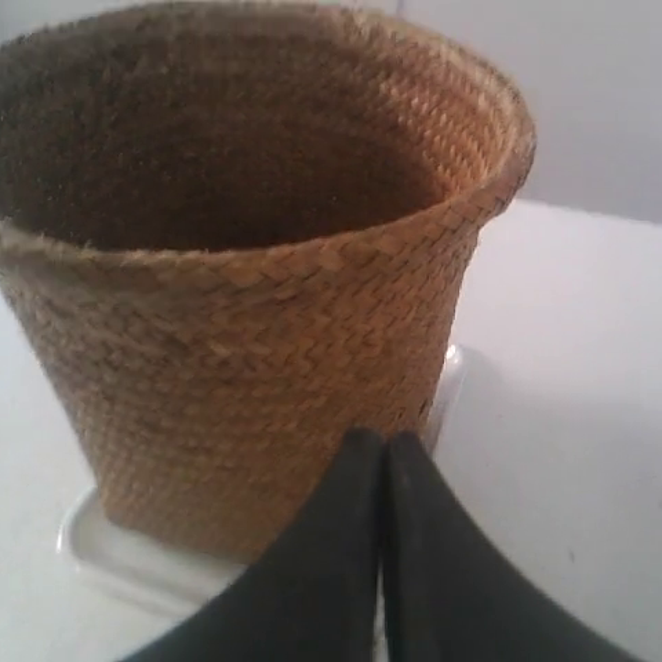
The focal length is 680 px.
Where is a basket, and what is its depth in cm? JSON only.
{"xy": [232, 302], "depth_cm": 21.9}
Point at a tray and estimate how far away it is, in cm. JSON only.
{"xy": [122, 552], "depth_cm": 39.1}
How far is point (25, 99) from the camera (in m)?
0.34
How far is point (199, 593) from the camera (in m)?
0.37
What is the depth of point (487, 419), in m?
0.48
